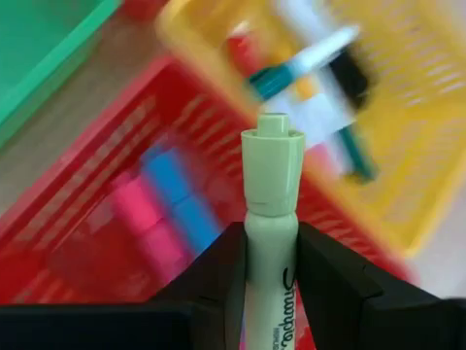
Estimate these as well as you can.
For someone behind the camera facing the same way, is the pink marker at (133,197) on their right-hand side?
no
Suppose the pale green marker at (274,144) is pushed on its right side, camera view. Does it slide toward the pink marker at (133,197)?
yes
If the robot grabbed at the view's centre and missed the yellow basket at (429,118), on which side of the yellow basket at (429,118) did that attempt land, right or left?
left
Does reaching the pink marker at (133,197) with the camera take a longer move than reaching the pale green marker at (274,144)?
yes
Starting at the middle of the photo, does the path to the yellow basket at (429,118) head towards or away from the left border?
away from
